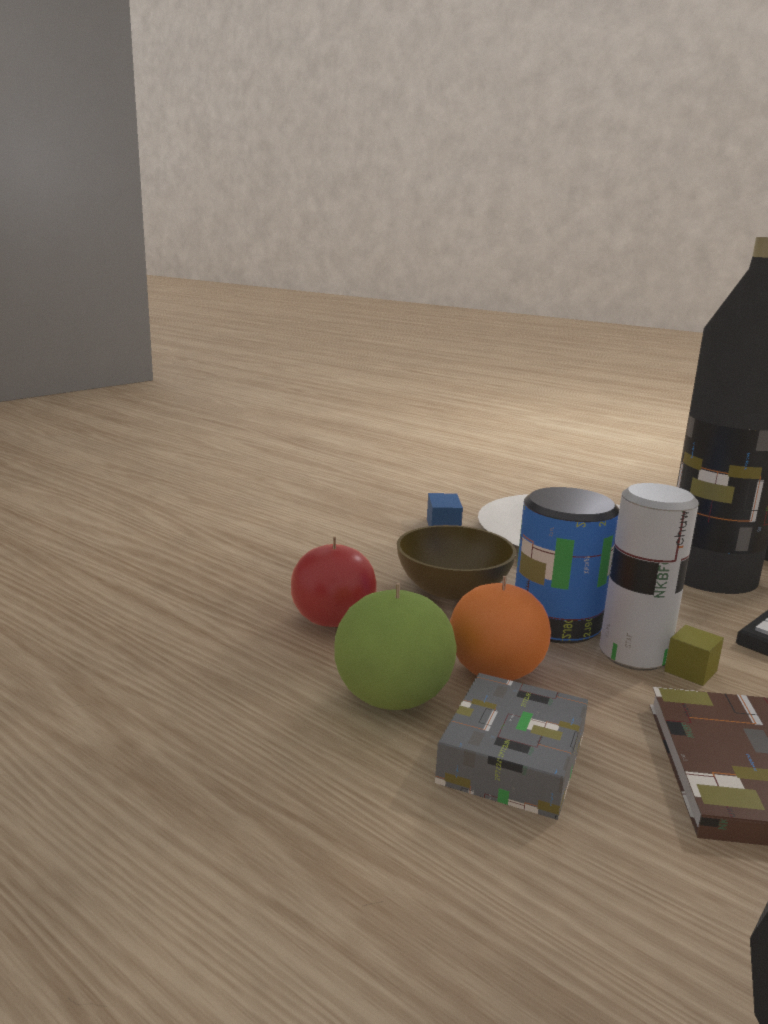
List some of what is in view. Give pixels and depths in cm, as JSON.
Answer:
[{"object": "block", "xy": [694, 654], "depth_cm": 57.0}]

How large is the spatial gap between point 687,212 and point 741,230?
0.199 metres

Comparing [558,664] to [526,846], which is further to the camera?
[558,664]

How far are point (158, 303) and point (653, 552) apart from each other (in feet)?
9.471

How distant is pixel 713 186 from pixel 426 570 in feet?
8.451

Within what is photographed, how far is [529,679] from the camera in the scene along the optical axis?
22.54 inches

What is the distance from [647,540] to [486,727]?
18.7 cm

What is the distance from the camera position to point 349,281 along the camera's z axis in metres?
3.769

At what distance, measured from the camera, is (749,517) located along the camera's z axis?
70.0cm

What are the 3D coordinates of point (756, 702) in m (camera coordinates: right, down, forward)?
(0.251, 0.128, 0.527)

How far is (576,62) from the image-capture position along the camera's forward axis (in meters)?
2.865

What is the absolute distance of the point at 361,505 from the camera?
3.017 ft

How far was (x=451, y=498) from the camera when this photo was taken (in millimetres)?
859

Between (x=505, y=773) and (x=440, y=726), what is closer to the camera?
(x=505, y=773)

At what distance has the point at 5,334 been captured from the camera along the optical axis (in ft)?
4.362

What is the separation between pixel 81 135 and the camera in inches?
53.15

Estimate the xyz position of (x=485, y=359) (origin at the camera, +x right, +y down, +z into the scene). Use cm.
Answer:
(26.2, -39.4, 202.6)

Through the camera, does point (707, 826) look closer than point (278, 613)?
Yes
